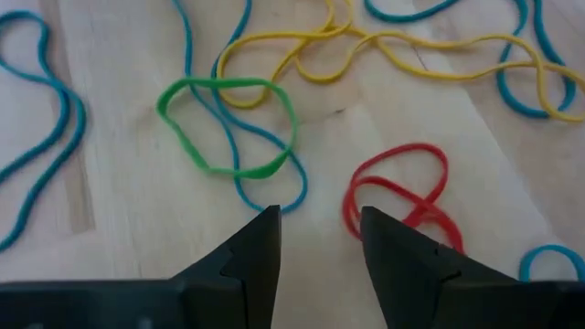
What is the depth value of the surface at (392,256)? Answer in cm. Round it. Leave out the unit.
8
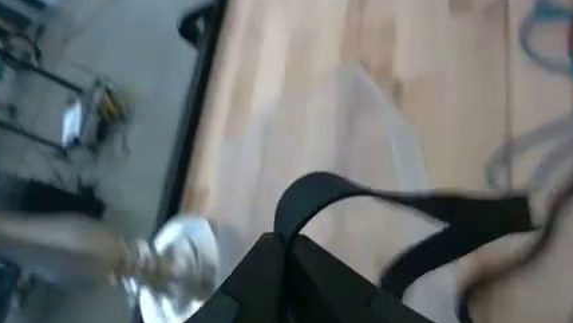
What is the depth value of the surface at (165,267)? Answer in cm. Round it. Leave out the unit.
39
